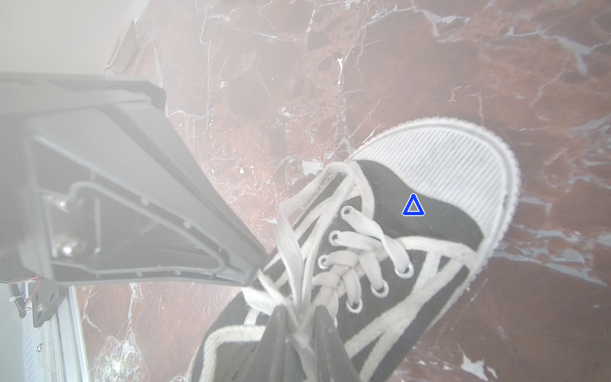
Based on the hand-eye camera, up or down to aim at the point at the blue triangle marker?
Up.

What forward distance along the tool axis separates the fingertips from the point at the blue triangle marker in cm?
3.9 centimeters.

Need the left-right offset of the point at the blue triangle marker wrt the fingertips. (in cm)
Right 6.4 centimeters.

